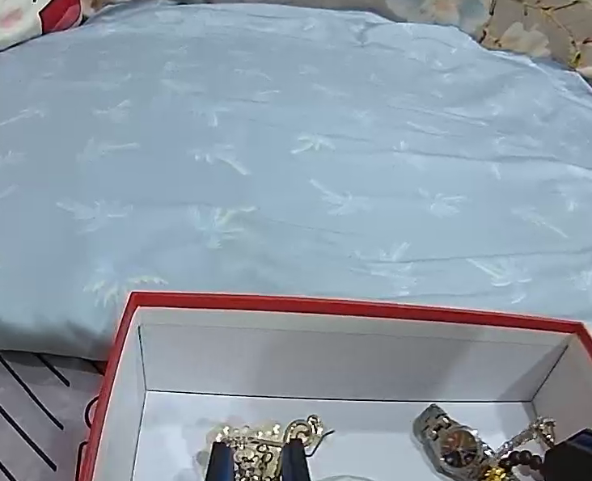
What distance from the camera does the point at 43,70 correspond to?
521 mm

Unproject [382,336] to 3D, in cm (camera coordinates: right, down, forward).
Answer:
(4.0, 4.3, 22.4)

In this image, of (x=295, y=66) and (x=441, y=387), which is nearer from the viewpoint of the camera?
(x=441, y=387)

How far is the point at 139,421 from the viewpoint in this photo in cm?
21.4

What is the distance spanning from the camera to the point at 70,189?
1.010 feet

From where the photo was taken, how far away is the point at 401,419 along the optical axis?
240 millimetres

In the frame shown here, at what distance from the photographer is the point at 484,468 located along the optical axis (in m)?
0.209

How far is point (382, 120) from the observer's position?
50.9 cm

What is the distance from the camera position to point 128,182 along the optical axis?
1.063 ft

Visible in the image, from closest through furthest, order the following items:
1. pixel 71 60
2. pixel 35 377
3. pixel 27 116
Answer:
pixel 35 377 → pixel 27 116 → pixel 71 60

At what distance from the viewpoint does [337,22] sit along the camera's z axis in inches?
33.31

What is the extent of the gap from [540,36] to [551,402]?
3.033 ft

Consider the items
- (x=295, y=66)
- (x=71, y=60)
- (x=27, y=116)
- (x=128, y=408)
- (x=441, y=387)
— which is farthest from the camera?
(x=295, y=66)

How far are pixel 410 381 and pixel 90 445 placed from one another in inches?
6.38

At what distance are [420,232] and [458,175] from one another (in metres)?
0.122

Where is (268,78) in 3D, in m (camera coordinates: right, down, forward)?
(-0.030, -0.193, 0.568)

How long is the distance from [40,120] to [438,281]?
1.173 ft

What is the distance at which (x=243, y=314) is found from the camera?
0.212 metres

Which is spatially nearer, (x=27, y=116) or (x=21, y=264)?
(x=21, y=264)

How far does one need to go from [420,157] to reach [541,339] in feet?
0.788

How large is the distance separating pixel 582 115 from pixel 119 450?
92.5cm

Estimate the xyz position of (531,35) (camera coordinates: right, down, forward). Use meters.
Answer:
(0.496, -0.449, 0.908)

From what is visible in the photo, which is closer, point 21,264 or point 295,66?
point 21,264
